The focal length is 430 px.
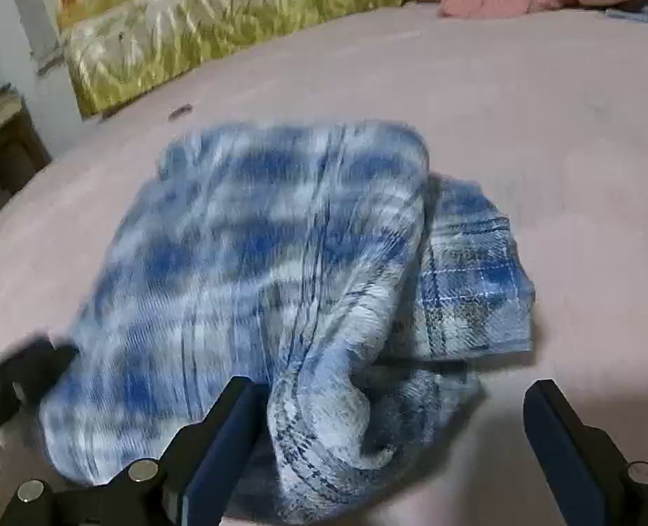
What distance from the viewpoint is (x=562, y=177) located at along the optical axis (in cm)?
23.6

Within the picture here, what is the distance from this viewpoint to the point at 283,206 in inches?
6.54

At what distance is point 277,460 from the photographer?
103 mm

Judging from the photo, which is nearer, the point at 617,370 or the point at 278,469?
the point at 278,469

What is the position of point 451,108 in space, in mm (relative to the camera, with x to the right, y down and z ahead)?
(118, -149, 380)

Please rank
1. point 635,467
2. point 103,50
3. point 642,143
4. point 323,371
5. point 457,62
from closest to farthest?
point 635,467
point 323,371
point 642,143
point 457,62
point 103,50

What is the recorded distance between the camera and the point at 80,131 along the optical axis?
4.886 ft

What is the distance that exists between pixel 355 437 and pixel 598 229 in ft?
0.569

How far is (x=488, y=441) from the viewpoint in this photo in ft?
0.427

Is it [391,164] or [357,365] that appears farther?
[391,164]

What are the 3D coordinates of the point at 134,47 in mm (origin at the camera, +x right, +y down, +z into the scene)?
(-631, -680, 1160)

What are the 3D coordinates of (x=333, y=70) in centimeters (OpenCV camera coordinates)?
(0.7, -30.7, 64.4)

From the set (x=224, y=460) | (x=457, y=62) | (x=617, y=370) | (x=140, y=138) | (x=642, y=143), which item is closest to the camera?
(x=224, y=460)

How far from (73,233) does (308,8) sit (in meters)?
0.993

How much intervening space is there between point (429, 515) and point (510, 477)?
0.029 metres

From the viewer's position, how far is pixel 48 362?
0.169 metres

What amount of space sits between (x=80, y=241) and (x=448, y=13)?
2.742 feet

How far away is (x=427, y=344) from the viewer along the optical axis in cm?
13.2

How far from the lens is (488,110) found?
353mm

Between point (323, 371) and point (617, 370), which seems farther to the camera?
point (617, 370)

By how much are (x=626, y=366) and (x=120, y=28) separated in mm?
1479

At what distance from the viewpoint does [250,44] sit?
3.995ft

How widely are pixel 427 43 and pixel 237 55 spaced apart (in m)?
0.701
